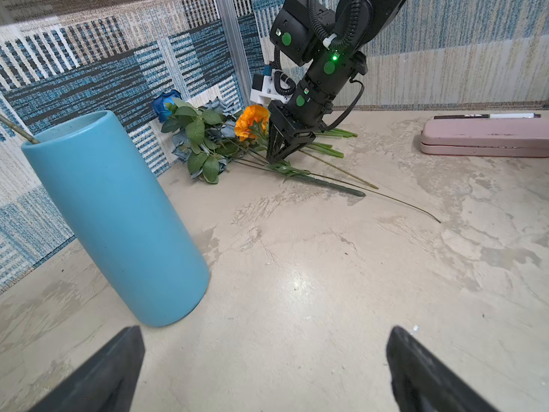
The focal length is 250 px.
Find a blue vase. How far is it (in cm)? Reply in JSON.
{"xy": [99, 181], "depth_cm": 20.8}
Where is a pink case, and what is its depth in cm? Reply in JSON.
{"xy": [498, 137], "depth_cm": 37.4}
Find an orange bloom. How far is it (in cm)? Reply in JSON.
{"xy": [254, 113], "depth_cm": 48.1}
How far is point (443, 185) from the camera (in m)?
0.36
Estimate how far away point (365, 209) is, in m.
0.37
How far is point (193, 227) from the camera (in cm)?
43.1
